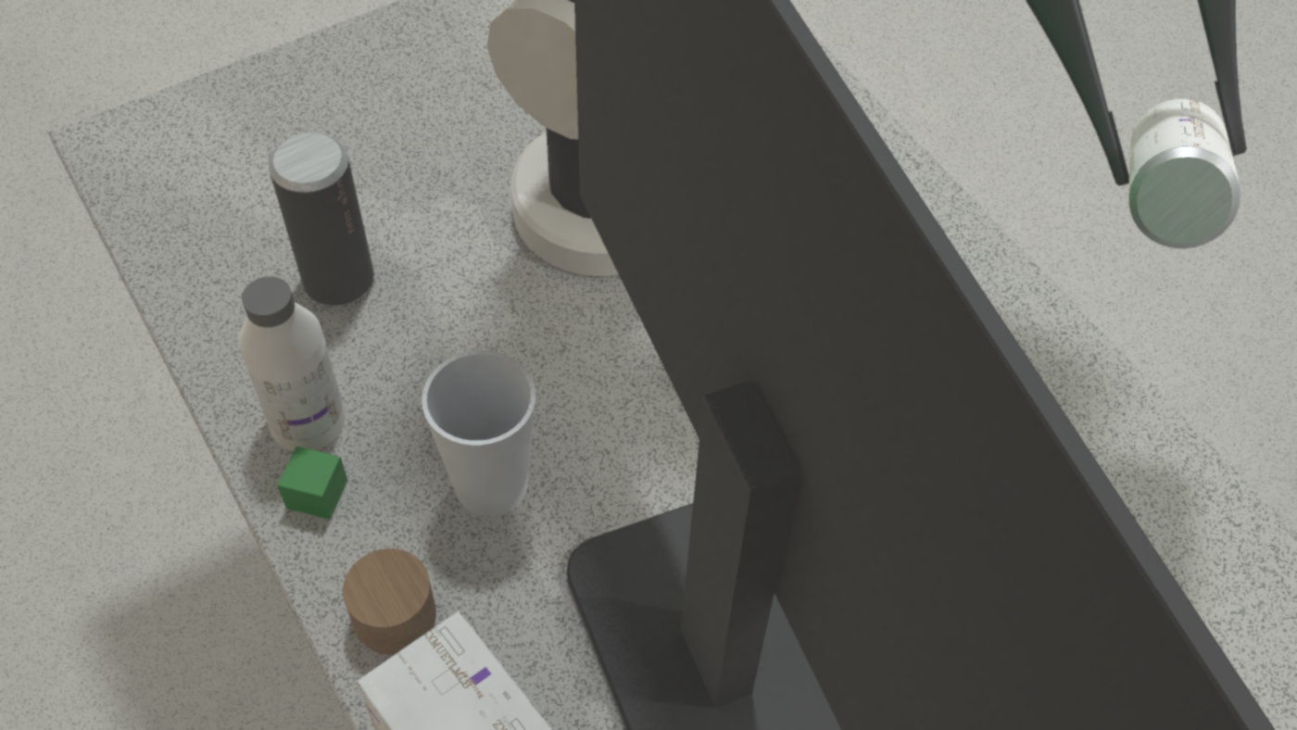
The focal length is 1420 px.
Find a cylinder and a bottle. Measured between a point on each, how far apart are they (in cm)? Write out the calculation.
Cylinder: at (389, 599), depth ≈ 86.8 cm
Bottle: at (289, 367), depth ≈ 89.3 cm
Difference across the image ≈ 15.8 cm
Depth difference = 89.3 − 86.8 = 2.5 cm
Straight-line distance = √(difference across the image² + depth difference²) = √(15.8² + 2.5²) = 16.0 cm
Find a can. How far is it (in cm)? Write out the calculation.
Pixel: (322, 218)
Edge pixels: (286, 228), (360, 210)
Size in the image = √((360 − 286)² + (228 − 210)²) = 76 px
Real size ≈ 5.1 cm
Distance from the camera = focal length × real size / size in the image = 1420 × 5.1 / 76 = 95.3 cm
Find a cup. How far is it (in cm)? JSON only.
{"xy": [479, 413], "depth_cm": 93.6}
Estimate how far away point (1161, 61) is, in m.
2.129
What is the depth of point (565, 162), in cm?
101.3
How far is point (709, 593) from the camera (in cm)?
78.7
